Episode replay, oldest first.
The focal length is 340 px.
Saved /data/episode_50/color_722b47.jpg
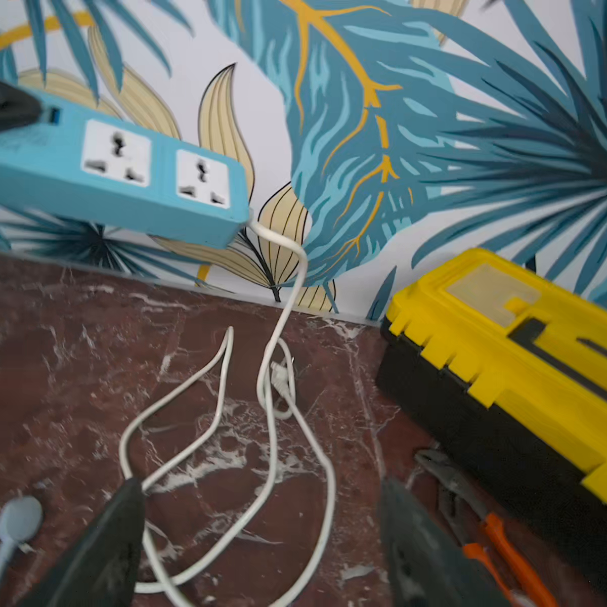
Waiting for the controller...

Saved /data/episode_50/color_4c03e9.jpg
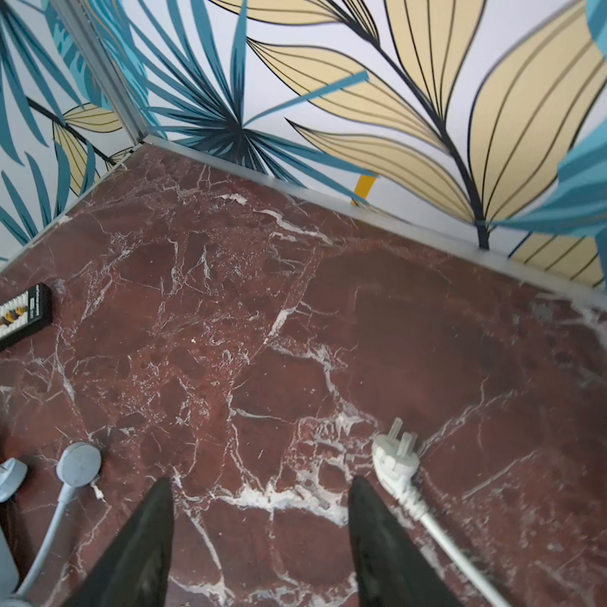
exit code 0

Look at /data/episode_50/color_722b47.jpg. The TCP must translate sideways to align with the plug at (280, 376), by 3.0 centimeters to the right.
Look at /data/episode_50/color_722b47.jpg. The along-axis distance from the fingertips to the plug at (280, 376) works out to 33.9 centimeters.
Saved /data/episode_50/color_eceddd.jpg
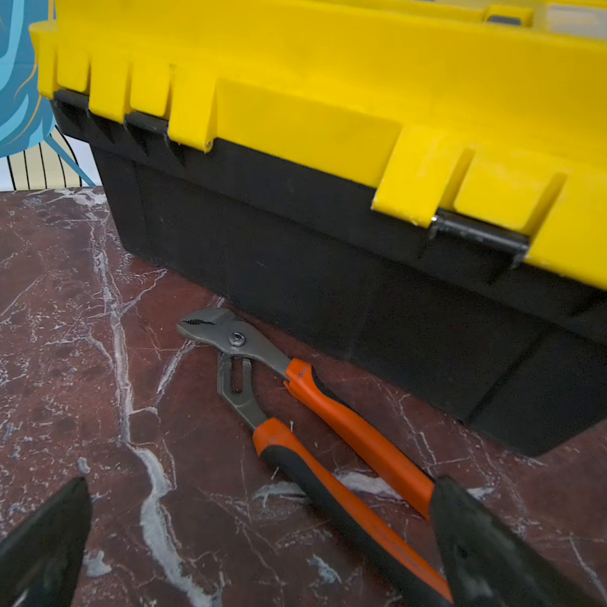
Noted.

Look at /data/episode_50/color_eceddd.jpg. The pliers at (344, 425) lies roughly 11.0 centimeters from the fingertips.
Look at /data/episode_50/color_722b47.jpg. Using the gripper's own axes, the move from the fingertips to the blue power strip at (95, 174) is 8.7 centimeters to the left, 6.3 centimeters up and 12.4 centimeters forward.
